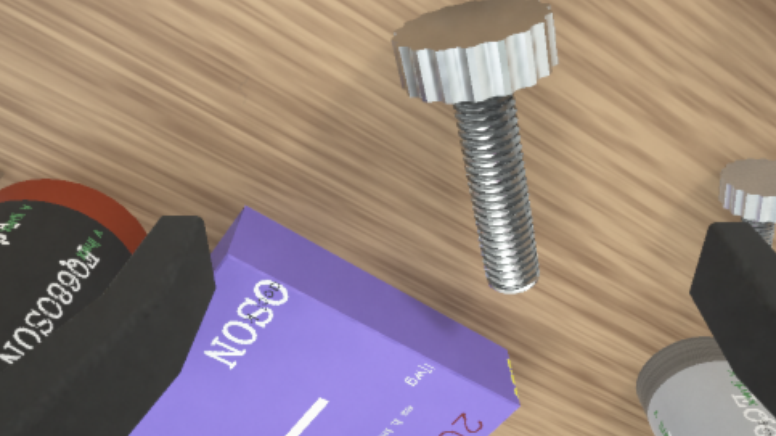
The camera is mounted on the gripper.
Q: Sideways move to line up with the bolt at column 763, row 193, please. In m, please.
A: right 0.111 m
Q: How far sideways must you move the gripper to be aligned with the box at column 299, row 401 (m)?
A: left 0.054 m
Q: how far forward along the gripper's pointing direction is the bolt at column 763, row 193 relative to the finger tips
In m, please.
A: ~0.073 m
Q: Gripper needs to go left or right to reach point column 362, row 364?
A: left
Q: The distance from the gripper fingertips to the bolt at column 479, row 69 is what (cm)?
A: ~5.5 cm
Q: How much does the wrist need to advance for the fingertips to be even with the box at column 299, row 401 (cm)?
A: ~5.5 cm
